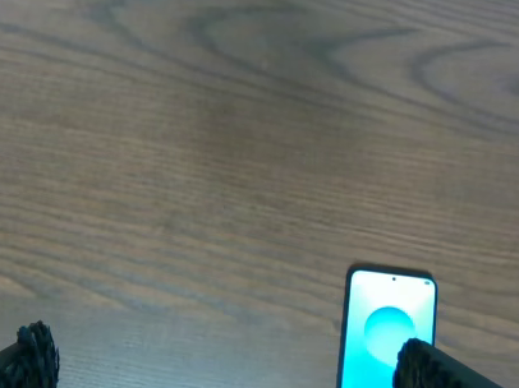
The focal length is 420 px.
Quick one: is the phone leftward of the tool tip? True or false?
false
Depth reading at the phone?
about 34.3 centimetres
